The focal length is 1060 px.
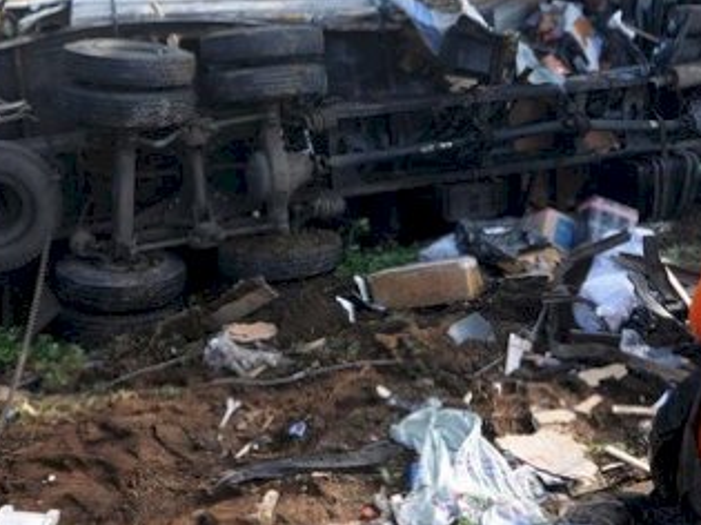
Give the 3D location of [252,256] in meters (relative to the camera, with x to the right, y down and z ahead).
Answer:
(-0.68, -0.04, 7.27)

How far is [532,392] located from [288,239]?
7.76 feet

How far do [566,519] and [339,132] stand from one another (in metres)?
3.94

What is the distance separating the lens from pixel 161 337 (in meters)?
6.75

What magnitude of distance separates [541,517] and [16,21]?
17.6 ft

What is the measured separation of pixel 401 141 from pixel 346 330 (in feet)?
6.76

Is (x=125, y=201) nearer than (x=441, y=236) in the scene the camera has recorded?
Yes

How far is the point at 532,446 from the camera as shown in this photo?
5.26 m

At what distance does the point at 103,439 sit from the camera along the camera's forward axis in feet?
17.8

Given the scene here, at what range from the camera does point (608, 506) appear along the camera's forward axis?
4757mm

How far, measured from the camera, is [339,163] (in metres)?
7.70

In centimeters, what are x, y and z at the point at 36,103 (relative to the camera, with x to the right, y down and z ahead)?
(-215, -109, 712)

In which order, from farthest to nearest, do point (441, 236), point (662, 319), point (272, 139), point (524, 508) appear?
point (441, 236)
point (272, 139)
point (662, 319)
point (524, 508)

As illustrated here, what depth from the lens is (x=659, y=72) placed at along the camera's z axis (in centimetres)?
861

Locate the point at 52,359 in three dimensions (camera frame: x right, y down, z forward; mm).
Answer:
(-1886, 611, 6653)

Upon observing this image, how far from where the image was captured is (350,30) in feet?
25.0

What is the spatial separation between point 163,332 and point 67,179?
4.60ft

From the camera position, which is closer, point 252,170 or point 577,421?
point 577,421

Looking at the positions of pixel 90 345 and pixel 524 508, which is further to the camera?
pixel 90 345

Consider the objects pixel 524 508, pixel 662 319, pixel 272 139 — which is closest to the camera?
pixel 524 508

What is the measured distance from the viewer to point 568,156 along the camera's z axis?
8601 mm

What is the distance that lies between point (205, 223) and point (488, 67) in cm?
241

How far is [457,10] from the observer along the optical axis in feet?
24.5
